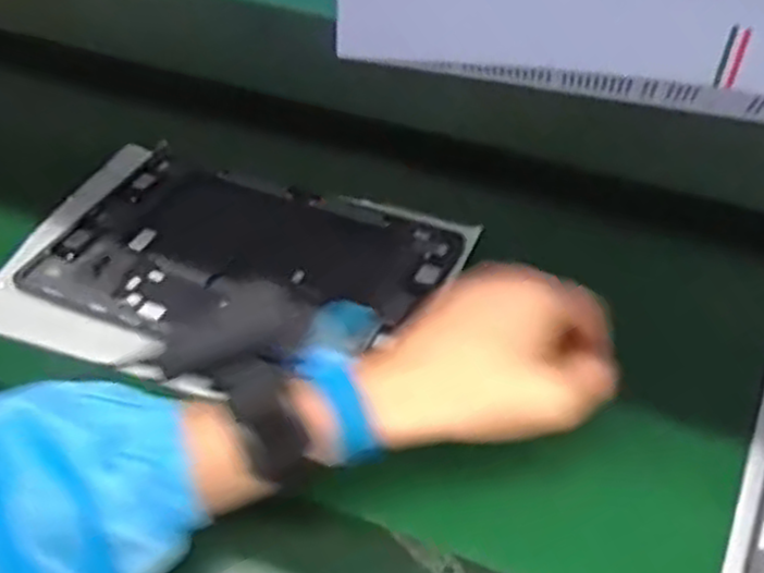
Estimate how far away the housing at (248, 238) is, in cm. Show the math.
Edge pixels: (17, 282), (479, 229)
Physical span ≈ 31.3 cm
Span in pixels = √((479 - 17)² + (282 - 229)²) = 465 px
Focal length ≈ 830 px
Distance = focal length · physical span / span in pixels = 830 · 31.3 / 465 = 55.9 cm
